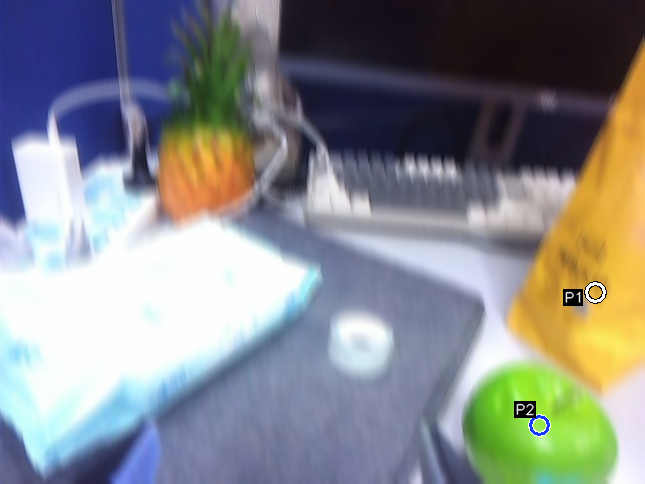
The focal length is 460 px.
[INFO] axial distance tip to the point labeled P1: 21.2 cm
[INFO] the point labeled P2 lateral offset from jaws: 11.7 cm right
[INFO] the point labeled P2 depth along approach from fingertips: 10.1 cm
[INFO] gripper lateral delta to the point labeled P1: 19.9 cm right
